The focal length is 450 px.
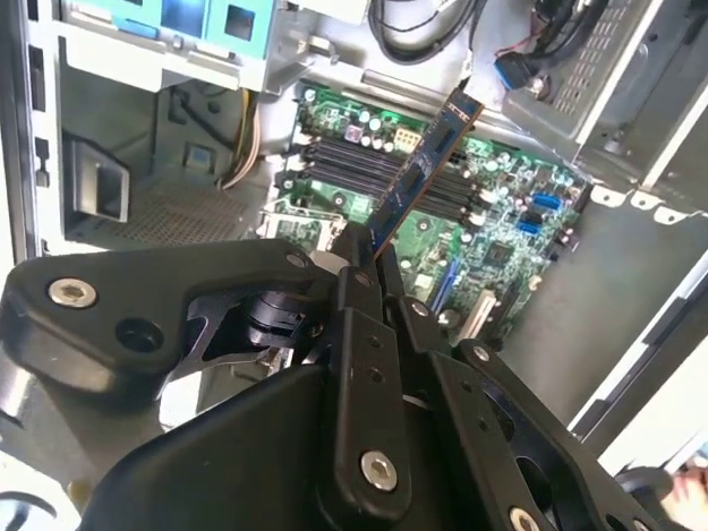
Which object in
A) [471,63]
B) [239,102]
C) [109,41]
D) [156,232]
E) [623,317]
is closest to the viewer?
[109,41]

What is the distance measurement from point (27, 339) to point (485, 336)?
40.6 cm

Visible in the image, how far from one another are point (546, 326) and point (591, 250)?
0.075m

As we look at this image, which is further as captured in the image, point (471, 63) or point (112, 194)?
point (471, 63)

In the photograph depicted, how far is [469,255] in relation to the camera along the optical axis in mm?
393

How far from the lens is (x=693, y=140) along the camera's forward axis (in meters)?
0.277

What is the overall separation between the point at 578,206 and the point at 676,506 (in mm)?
472

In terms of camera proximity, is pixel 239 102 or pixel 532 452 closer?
pixel 532 452

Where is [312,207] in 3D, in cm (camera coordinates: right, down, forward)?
(-3.5, -4.8, 37.5)

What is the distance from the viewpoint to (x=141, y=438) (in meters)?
0.065

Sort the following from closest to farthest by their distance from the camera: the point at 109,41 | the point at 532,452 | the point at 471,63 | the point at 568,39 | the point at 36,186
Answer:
the point at 532,452
the point at 109,41
the point at 36,186
the point at 568,39
the point at 471,63

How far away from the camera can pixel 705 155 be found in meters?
0.262

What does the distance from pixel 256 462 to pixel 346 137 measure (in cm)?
30.4

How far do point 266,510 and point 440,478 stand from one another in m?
0.031

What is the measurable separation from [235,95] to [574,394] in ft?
1.106

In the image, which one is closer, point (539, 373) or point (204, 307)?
point (204, 307)

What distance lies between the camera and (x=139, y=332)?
0.231 ft

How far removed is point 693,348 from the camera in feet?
0.783

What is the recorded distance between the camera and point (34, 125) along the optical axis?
200mm

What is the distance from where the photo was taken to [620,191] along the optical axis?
215mm

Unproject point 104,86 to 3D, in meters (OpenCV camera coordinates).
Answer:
(-0.139, -0.100, 0.246)

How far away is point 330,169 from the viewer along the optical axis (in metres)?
0.354

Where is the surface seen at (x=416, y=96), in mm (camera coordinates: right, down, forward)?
(48, -130, 343)
